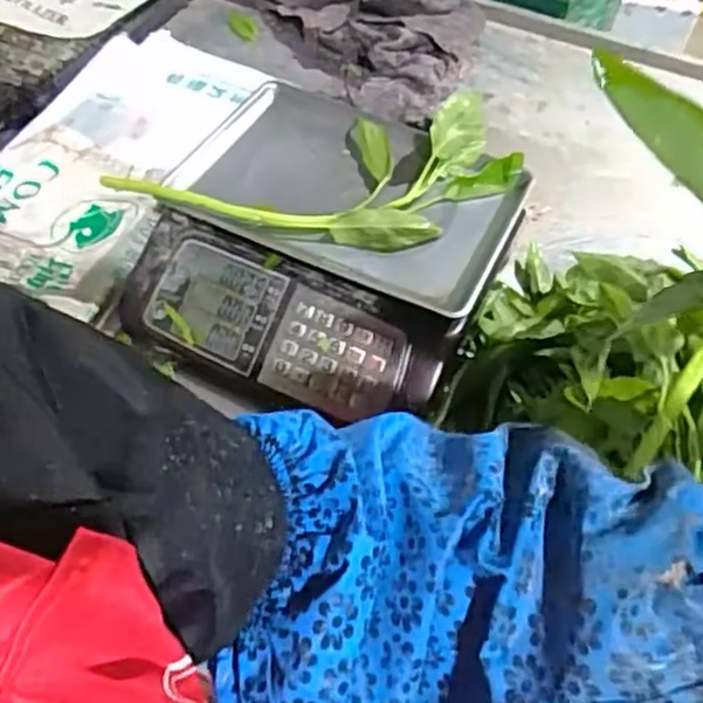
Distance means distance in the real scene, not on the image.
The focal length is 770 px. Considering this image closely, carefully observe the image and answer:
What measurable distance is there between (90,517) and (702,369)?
0.403 m

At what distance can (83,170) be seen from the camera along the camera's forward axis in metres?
0.944

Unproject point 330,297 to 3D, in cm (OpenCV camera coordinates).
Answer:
(-2.1, -5.6, 75.4)

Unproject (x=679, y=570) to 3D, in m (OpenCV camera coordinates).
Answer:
(0.113, 0.074, 0.280)

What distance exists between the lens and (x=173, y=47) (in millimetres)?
1154

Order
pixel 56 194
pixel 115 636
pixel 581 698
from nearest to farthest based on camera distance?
pixel 115 636, pixel 581 698, pixel 56 194

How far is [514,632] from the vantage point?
31.0 cm

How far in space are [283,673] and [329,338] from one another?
47.4cm

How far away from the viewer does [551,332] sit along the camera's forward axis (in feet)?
2.351

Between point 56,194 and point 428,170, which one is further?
point 56,194

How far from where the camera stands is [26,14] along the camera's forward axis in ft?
3.547

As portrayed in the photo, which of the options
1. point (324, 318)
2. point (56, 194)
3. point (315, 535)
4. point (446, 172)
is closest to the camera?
point (315, 535)

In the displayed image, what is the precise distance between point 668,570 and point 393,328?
482 millimetres

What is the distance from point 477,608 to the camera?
1.051 feet

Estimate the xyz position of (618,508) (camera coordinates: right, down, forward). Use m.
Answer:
(0.100, 0.057, 0.303)

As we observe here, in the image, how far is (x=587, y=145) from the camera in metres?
1.116

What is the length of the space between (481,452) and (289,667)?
0.370 ft

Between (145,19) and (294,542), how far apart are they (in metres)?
1.085

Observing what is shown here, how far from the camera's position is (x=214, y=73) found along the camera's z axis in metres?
1.129

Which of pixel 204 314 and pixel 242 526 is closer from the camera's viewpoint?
pixel 242 526

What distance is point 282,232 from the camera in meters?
0.767

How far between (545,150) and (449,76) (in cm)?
18.1

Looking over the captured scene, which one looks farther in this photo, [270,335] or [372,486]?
[270,335]
